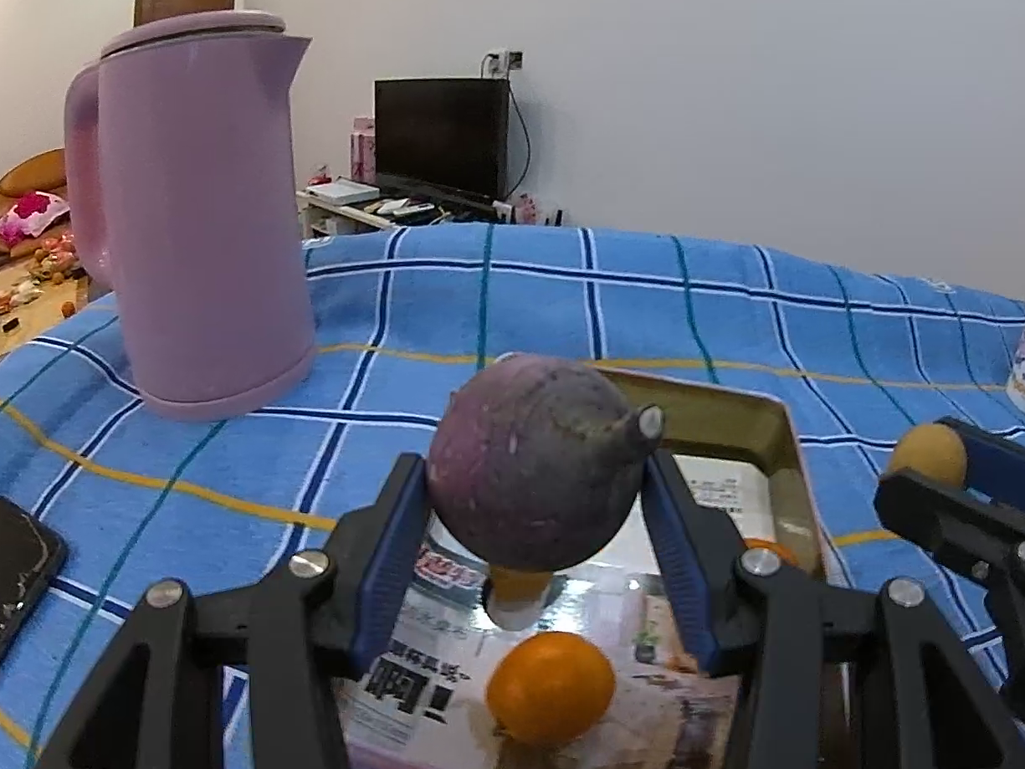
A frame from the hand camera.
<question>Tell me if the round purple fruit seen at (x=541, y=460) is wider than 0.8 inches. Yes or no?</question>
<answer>Yes.</answer>
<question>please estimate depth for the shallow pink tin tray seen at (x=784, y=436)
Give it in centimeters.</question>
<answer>The camera is 22.2 centimeters from the shallow pink tin tray seen at (x=784, y=436).</answer>
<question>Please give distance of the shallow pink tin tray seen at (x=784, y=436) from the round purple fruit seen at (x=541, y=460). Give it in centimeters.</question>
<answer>Straight line: 17.5 centimeters.</answer>
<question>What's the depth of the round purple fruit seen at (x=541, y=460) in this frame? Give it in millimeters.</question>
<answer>Around 96 millimeters.</answer>
